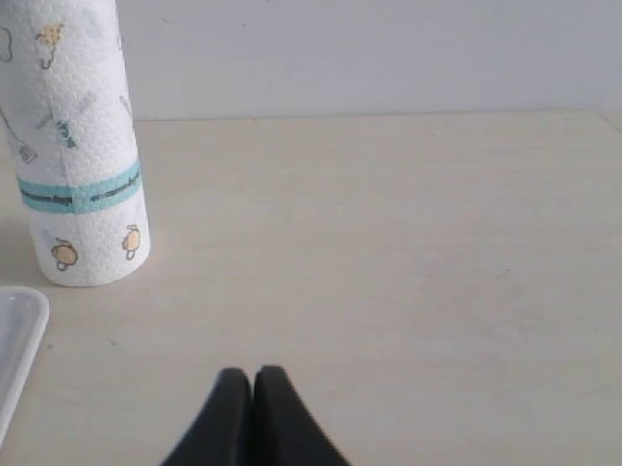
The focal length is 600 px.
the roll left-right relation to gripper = left
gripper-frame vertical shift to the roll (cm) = up by 1.4
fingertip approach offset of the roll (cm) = 26.4
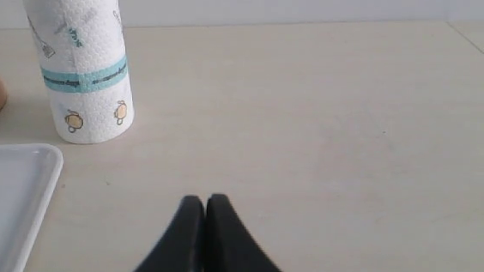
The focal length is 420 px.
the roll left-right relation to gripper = left
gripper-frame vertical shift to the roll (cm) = up by 1.4
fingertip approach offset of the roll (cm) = 26.4
